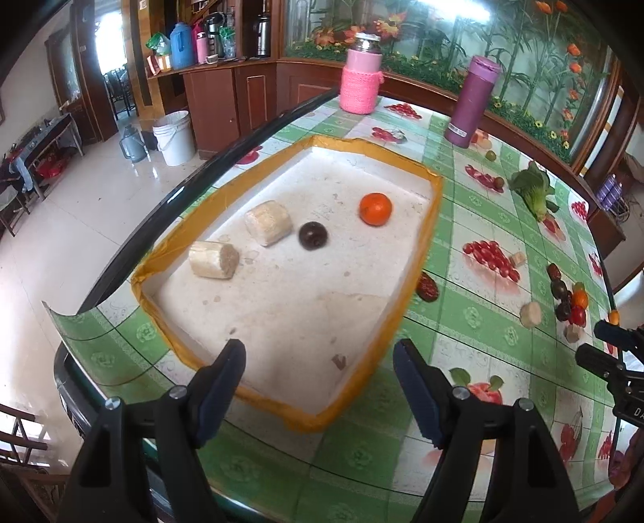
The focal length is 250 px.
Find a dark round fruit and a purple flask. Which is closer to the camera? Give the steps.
Dark round fruit: at (313, 235), depth ~ 21.8 cm
Purple flask: at (471, 107), depth ~ 33.1 cm
Depths: 21.8 < 33.1
Closer: dark round fruit
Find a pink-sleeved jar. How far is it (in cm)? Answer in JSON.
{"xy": [360, 79], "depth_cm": 35.8}
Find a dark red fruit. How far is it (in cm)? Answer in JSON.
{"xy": [427, 287], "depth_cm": 20.5}
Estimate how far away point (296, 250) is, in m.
0.23
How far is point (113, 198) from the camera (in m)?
1.35
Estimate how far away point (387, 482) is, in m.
0.13
